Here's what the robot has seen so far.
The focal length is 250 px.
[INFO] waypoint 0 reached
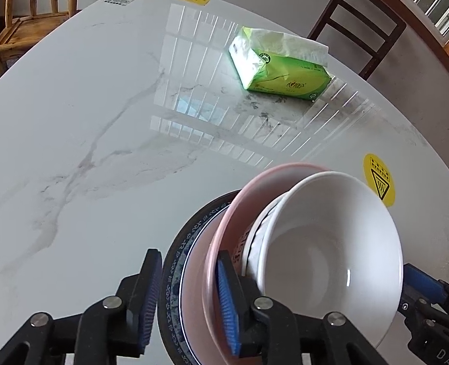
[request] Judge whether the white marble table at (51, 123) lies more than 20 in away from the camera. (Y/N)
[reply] N
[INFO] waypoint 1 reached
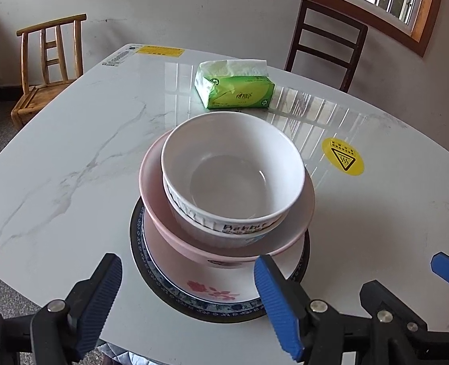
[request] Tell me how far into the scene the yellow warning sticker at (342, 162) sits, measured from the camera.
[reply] 16.5 in
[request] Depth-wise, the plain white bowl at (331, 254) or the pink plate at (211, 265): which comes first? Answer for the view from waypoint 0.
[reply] the pink plate
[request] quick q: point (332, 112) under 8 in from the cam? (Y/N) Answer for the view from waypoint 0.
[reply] N
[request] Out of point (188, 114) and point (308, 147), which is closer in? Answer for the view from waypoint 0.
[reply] point (188, 114)
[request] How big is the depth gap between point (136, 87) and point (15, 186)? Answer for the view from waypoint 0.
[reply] 3.8 in
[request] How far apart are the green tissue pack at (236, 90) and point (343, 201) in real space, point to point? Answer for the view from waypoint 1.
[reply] 10.4 in
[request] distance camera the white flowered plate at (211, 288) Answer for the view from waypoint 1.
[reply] 8.5 in
